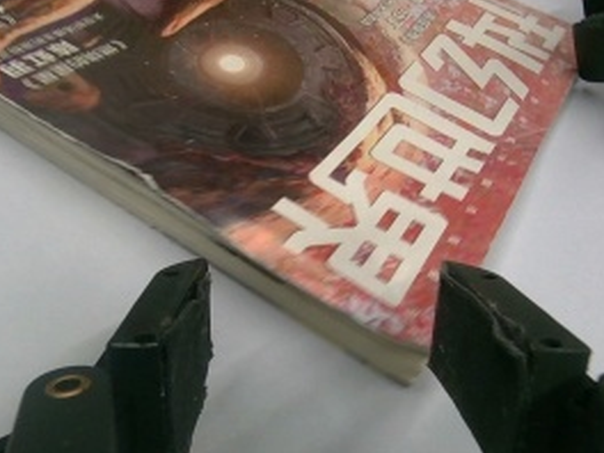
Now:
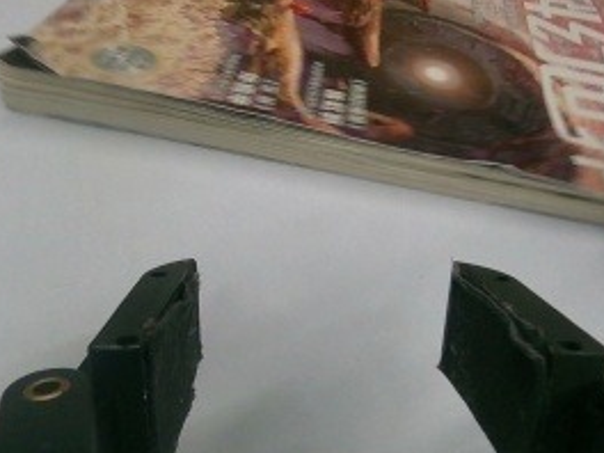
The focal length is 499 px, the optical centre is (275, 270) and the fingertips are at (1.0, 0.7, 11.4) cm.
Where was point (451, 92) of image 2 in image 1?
[227, 86]
